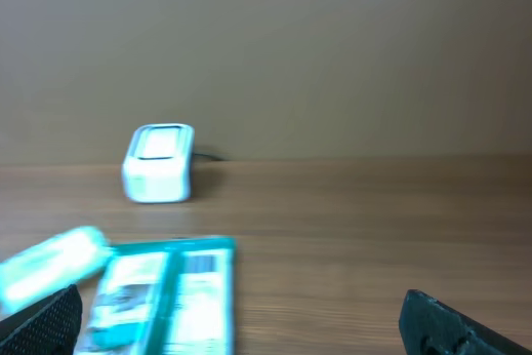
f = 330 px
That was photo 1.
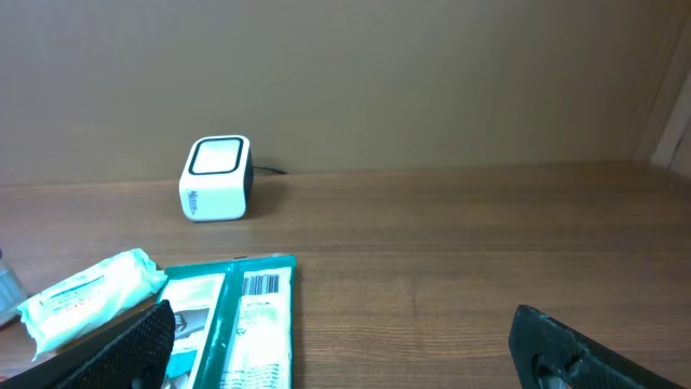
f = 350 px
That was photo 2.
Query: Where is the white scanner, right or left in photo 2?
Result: Left.
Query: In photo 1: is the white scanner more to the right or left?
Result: Left.
